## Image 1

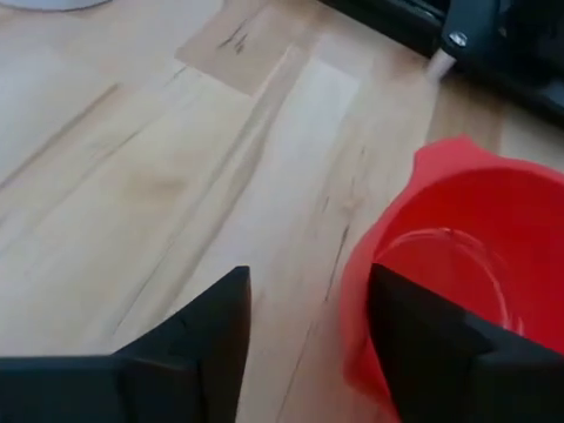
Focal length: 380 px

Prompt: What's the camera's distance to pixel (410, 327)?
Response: 7.7 centimeters

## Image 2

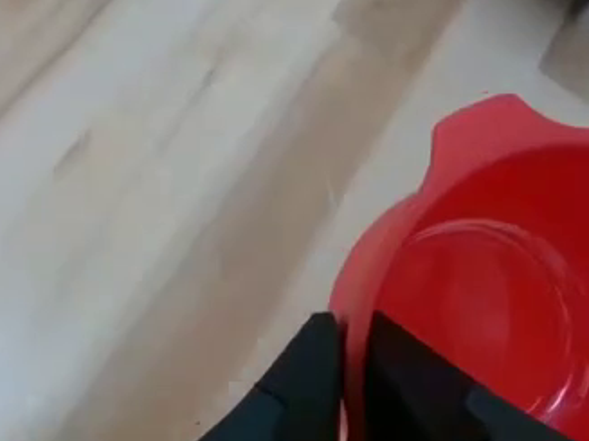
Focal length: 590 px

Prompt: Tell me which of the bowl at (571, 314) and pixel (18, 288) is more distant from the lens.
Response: pixel (18, 288)

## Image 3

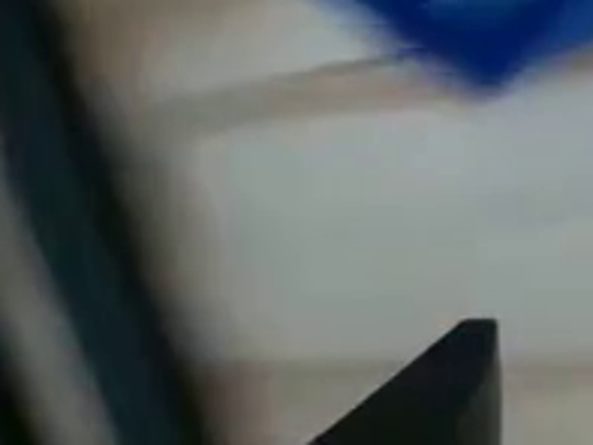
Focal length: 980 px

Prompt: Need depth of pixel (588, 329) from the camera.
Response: 22.8 centimeters

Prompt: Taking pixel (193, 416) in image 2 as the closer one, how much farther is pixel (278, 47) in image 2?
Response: 4.5 centimeters

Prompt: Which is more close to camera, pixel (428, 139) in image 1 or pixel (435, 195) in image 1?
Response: pixel (435, 195) in image 1

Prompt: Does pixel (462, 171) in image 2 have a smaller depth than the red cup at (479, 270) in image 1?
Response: yep

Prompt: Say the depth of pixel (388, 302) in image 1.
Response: 8.7 centimeters

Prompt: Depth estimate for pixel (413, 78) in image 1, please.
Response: 22.2 centimeters

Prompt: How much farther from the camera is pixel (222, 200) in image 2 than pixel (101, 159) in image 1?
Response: 6.9 centimeters

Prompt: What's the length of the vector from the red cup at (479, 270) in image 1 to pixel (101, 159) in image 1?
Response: 15.0 centimeters

